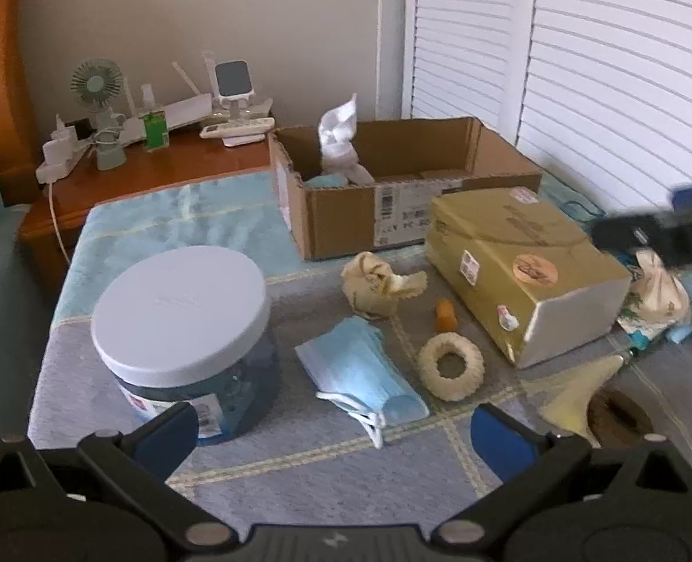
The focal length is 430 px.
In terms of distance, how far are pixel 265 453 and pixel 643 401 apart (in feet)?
0.810

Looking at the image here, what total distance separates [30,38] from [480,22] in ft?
3.060

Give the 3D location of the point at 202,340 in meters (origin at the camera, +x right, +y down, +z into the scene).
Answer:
(-0.067, 0.027, 0.191)

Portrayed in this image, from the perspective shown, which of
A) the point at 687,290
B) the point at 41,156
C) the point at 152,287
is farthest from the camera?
the point at 41,156

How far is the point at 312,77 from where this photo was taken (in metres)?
0.954

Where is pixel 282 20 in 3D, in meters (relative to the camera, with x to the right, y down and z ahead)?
(-0.141, -0.600, 0.847)

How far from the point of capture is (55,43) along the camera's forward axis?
26.76 inches

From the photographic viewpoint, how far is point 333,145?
0.393 meters

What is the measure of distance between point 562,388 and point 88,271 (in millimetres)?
401

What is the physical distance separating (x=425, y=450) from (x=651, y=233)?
158 mm

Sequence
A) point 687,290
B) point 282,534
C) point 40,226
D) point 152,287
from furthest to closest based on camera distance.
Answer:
point 40,226 > point 687,290 > point 152,287 > point 282,534

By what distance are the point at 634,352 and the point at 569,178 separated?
32.9cm

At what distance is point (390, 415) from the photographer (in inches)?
7.91

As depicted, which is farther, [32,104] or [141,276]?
[32,104]

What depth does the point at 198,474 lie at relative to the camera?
20.5 centimetres

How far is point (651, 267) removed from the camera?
273 millimetres

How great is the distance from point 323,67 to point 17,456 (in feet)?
3.415

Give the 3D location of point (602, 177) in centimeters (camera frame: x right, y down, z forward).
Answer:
(31.4, -13.1, 45.0)

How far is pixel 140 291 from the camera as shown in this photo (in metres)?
0.218

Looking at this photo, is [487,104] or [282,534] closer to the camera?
[282,534]

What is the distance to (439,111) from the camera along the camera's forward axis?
87.1cm

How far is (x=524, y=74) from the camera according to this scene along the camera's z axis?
1.736ft

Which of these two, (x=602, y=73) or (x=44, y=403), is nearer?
(x=44, y=403)
